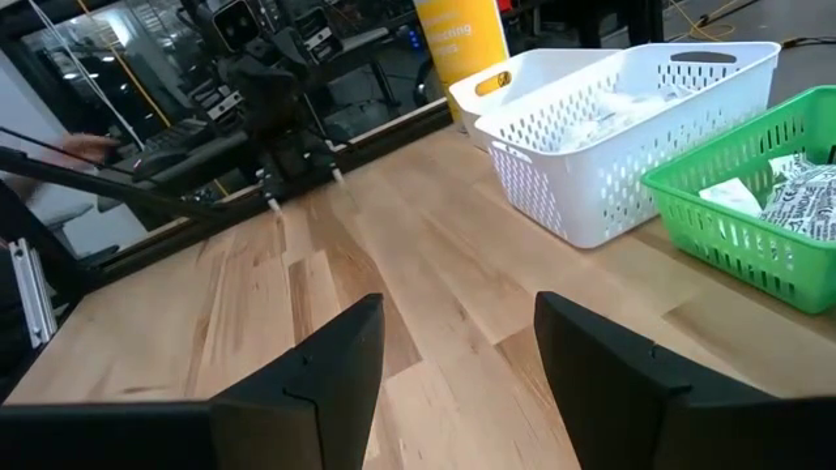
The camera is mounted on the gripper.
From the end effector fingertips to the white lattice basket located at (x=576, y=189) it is 20.2cm.
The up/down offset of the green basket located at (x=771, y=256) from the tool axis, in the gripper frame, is 2.8cm down.
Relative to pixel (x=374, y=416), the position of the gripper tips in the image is higher.
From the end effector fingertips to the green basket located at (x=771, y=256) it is 19.1cm.
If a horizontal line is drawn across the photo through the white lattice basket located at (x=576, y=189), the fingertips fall below it.
